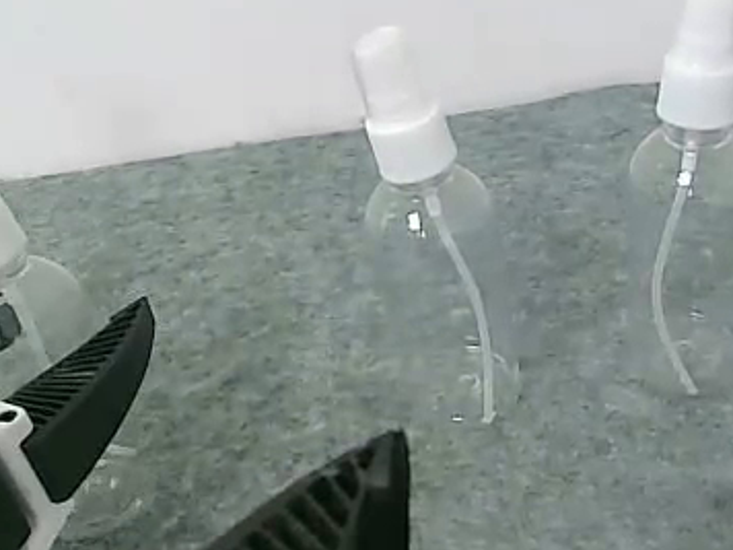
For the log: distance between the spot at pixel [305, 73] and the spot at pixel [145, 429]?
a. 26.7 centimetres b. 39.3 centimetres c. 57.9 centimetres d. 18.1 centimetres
d
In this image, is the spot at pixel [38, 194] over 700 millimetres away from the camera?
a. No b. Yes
a
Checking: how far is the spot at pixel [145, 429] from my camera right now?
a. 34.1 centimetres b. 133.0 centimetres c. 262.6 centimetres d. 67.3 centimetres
a
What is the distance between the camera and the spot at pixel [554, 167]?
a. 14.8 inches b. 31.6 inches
a
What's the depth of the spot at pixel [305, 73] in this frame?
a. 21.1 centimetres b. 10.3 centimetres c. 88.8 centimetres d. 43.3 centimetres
d
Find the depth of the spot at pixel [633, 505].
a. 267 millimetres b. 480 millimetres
a
